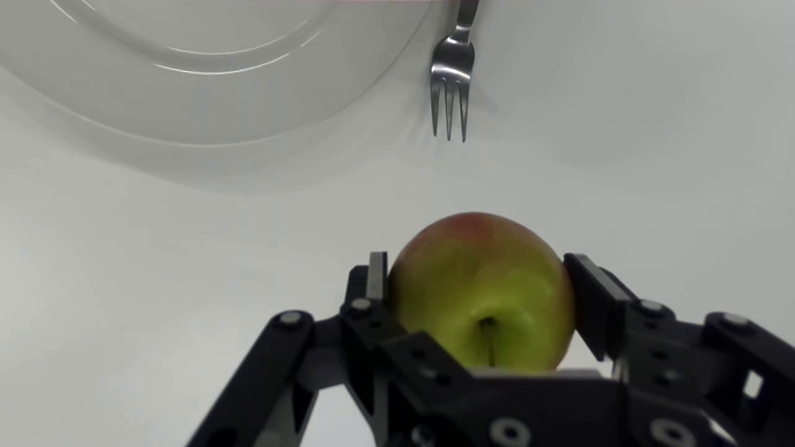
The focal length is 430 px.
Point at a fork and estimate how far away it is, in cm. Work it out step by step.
Position in the image: (453, 60)
Endpoints: (430, 66), (472, 71)
Apparent size = √((472 − 430)² + (71 − 66)²) = 42 px
Physical size ≈ 2.5 cm
Depth = focal length × physical size / apparent size = 430 × 2.5 / 42 = 25.6 cm
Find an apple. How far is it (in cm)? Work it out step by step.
Position in the image: (481, 282)
Endpoints: (392, 279), (572, 302)
Apparent size = √((572 − 392)² + (302 − 279)²) = 181 px
Physical size ≈ 6.1 cm
Depth = focal length × physical size / apparent size = 430 × 6.1 / 181 = 14.5 cm
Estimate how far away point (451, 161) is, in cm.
26.9
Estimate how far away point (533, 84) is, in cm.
26.1
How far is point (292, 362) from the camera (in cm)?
9.8
